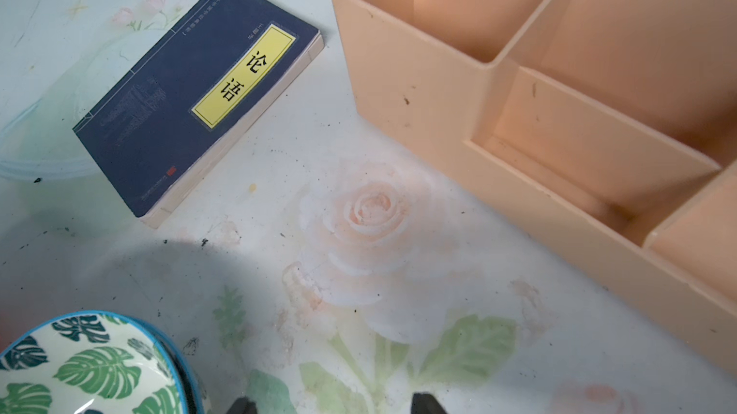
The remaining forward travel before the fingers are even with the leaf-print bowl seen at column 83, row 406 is 6 centimeters.
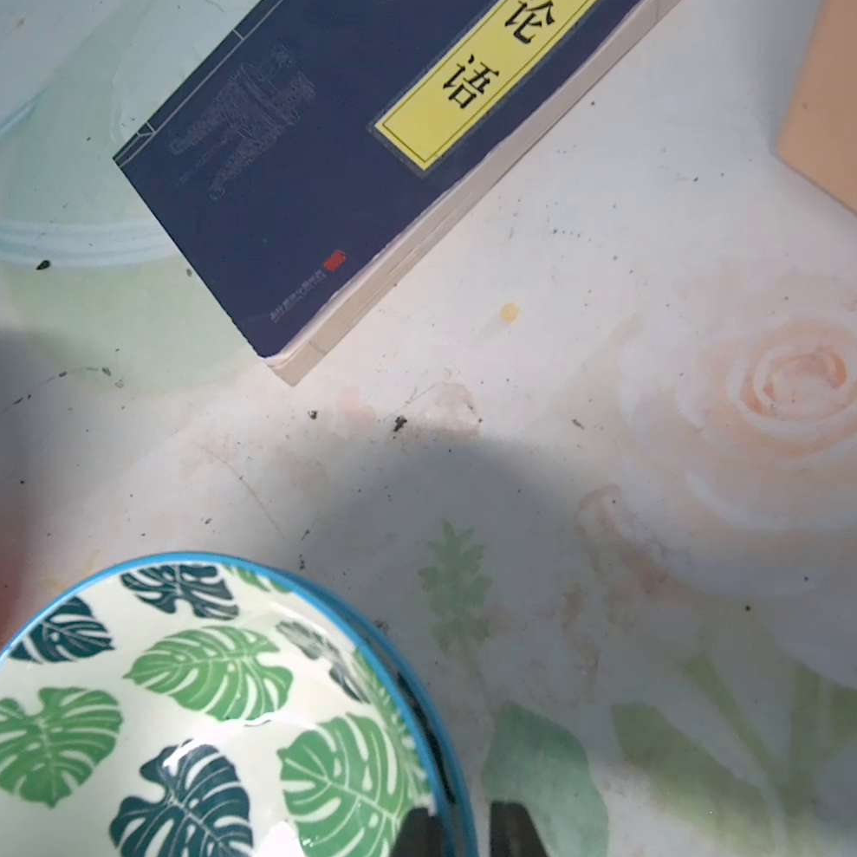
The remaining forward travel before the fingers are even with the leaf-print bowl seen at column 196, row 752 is 5 centimeters.
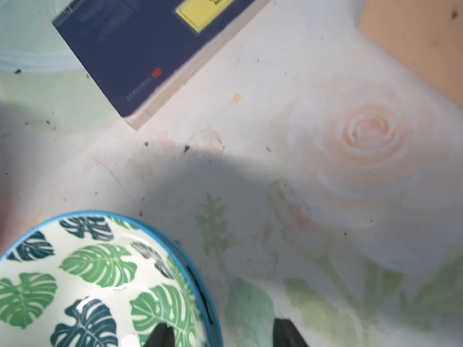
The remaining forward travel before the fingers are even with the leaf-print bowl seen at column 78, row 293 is 5 centimeters.
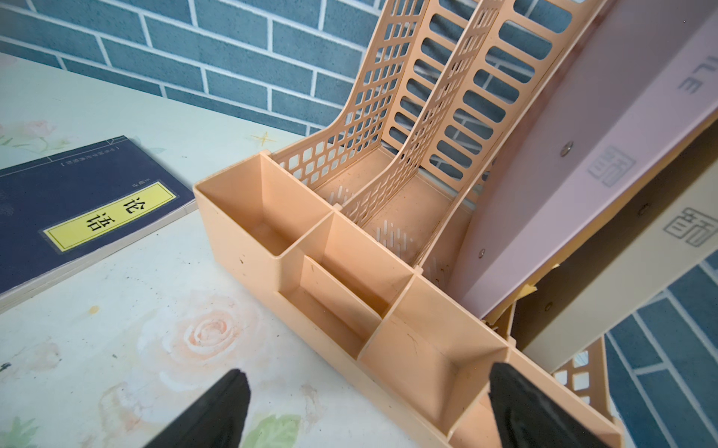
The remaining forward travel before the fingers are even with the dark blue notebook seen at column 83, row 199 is 16 centimeters.
